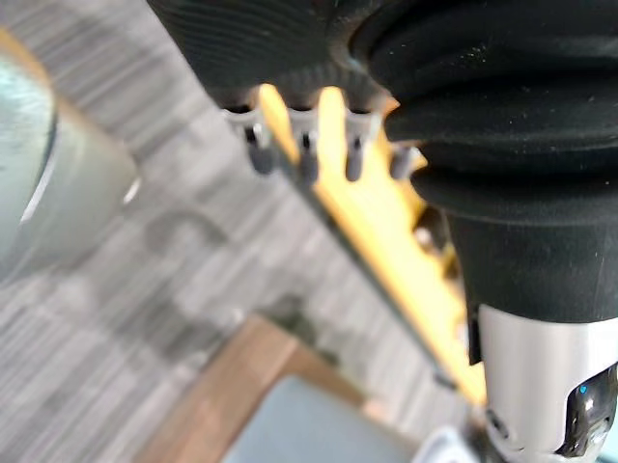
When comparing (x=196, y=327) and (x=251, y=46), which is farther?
(x=196, y=327)

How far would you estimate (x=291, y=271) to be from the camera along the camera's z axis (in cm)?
72.3

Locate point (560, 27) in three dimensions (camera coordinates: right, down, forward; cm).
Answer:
(3.2, -2.8, 3.8)

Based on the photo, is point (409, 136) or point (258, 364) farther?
point (258, 364)

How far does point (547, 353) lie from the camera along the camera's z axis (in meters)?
0.07

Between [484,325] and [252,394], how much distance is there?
513 millimetres

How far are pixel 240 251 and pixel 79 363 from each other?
0.32 m

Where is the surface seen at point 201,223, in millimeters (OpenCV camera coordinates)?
(-231, -33, 581)

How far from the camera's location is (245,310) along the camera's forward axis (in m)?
0.66

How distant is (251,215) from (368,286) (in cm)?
44.8

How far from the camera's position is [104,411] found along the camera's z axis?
1.655 ft

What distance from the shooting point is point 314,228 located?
2.478ft

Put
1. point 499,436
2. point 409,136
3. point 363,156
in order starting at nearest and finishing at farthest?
1. point 409,136
2. point 499,436
3. point 363,156

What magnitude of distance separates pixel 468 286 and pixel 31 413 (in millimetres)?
654

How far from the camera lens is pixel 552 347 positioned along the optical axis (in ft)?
0.21

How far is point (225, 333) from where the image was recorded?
628mm

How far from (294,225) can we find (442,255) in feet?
1.15

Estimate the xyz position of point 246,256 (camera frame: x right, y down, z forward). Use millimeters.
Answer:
(-157, 35, 644)

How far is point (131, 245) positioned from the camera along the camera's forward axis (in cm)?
51.1

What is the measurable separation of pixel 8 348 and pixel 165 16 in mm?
585

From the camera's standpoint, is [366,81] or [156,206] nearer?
[366,81]

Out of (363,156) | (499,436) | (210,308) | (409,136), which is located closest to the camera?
(409,136)

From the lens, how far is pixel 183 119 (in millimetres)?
546
